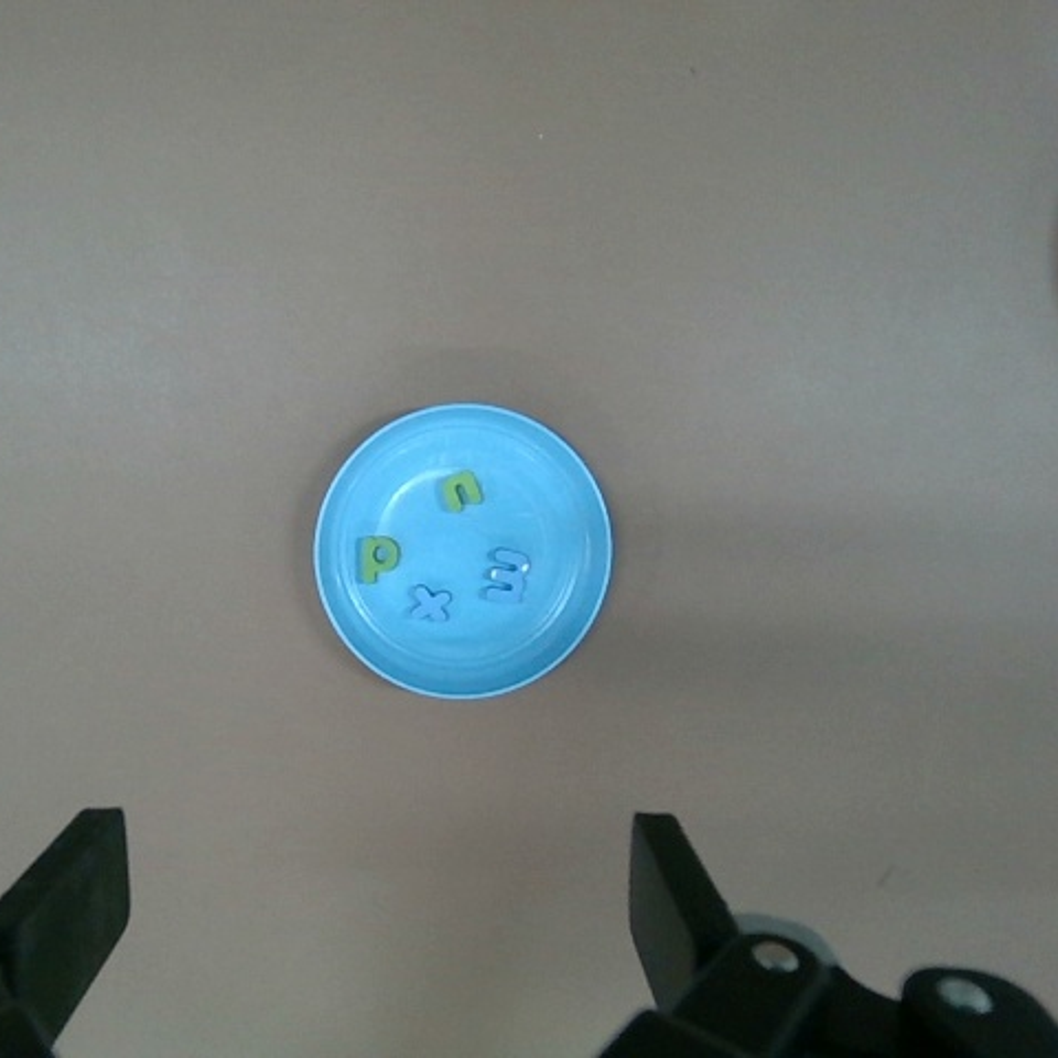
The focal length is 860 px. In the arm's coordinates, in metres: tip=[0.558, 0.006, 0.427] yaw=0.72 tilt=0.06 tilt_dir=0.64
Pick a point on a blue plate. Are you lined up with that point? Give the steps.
Blue plate: at (461, 549)
Spot straight below the gripper: (381, 572)
Error right in the picture ≈ 0.056 m
Error up in the picture ≈ 0.014 m
Picture right, in the arm's axes = (cos(yaw), sin(yaw)) = (cos(0.72), sin(0.72)) = (0.752, 0.659)
Picture up, in the arm's axes = (-sin(yaw), cos(yaw)) = (-0.659, 0.752)
Move = error right * picture right + error up * picture up = 0.056 * (0.752, 0.659) + 0.014 * (-0.659, 0.752) = (0.033, 0.047) m
New position = tip + move = (0.558, 0.006) + (0.033, 0.047) = (0.591, 0.053) m
Distance to move = sqrt(0.033^2 + 0.047^2) = 0.057 m
Lined up (within 0.02 m)? 0.057 >= 0.02, so no
